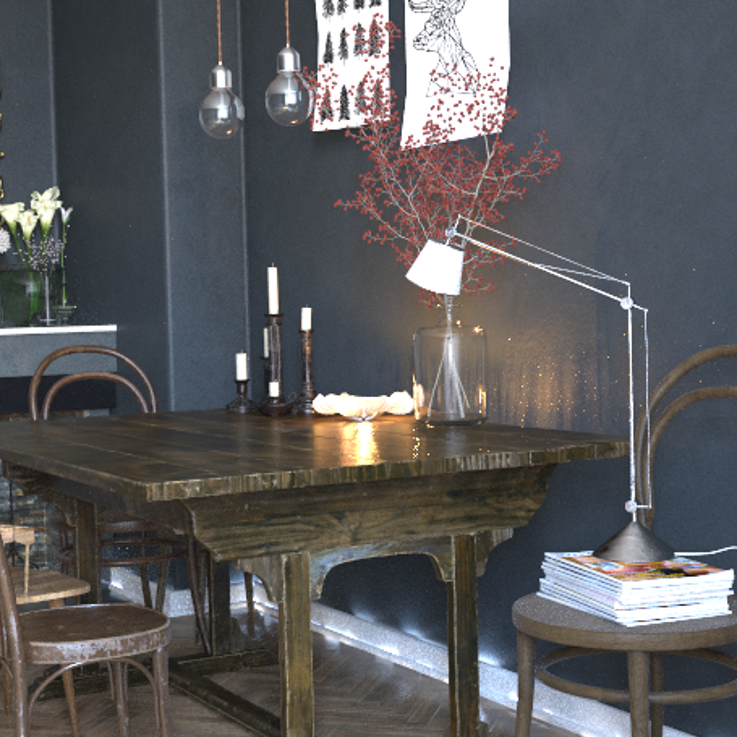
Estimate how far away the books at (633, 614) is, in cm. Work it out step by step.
Opposite edges: (540, 597), (730, 610)
Physical size: about 35.2 cm
Apparent size = sqrt((730 - 540)^2 + (610 - 597)^2) = 190 px
Focal length: about 1440 px
Distance = focal length * physical size / apparent size = 1440 * 35.2 / 190 = 266.8 cm
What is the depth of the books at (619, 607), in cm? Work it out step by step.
Opposite edges: (541, 597), (730, 611)
Physical size: about 35.1 cm
Apparent size = sqrt((730 - 541)^2 + (611 - 597)^2) = 190 px
Distance = focal length * physical size / apparent size = 1440 * 35.1 / 190 = 266.0 cm
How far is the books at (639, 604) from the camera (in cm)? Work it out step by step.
Opposite edges: (540, 594), (729, 608)
Physical size: about 35.1 cm
Apparent size = sqrt((729 - 540)^2 + (608 - 594)^2) = 190 px
Distance = focal length * physical size / apparent size = 1440 * 35.1 / 190 = 266.0 cm
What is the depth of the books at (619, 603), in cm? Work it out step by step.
Opposite edges: (541, 590), (725, 601)
Physical size: about 34.3 cm
Apparent size = sqrt((725 - 541)^2 + (601 - 590)^2) = 184 px
Distance = focal length * physical size / apparent size = 1440 * 34.3 / 184 = 268.4 cm
